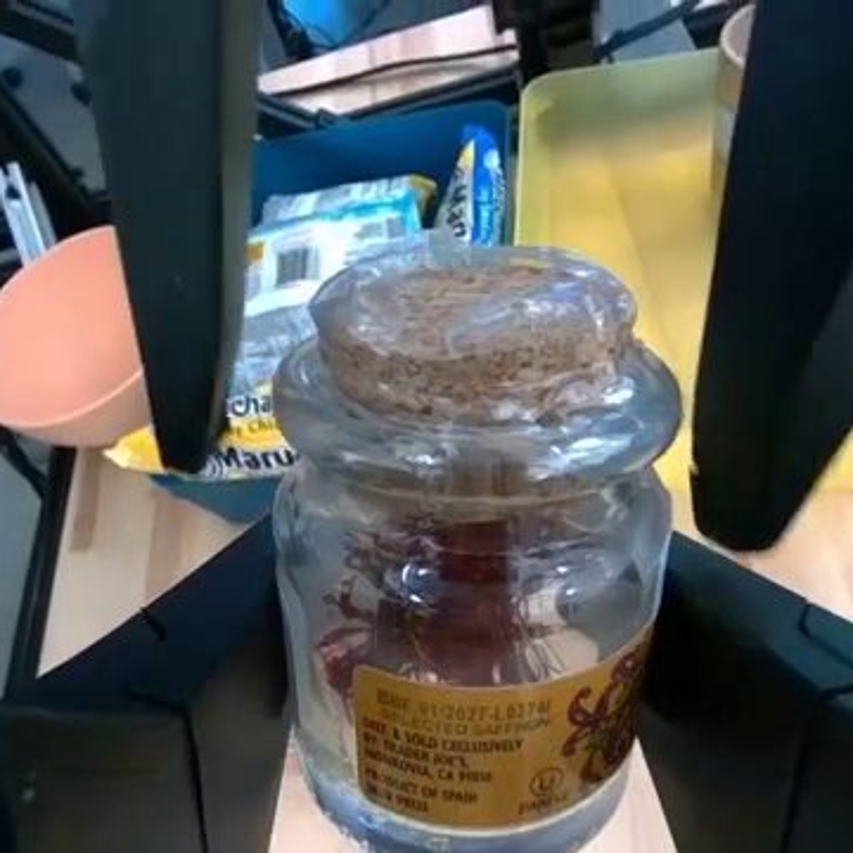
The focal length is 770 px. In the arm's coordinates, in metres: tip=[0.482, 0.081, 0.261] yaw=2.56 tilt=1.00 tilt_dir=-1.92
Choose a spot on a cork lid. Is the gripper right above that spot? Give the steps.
Cork lid: pixel (472, 344)
Where the gripper would land: (466, 551)
Offset right in the image ~ 0.014 m
Offset up in the image ~ -0.006 m (as if seen from straight overhead; perspective puts the point's pixel above the landing spot)
Image right, in the arm's axes = (cos(yaw), sin(yaw)) = (cos(2.56), sin(2.56)) = (-0.836, 0.549)
Image up, in the arm's axes = (-sin(yaw), cos(yaw)) = (-0.549, -0.836)
Move = offset right * image right + offset up * image up = 0.014 * (-0.836, 0.549) + (-0.006) * (-0.549, -0.836) = (-0.008, 0.013) m
Goal = tip + move = (0.482, 0.081) + (-0.008, 0.013) = (0.474, 0.094) m
Length of the move = sqrt((-0.008)**2 + 0.013**2) = 0.015 m
Lined up (within 0.02 m)? 0.015 < 0.02, so yes
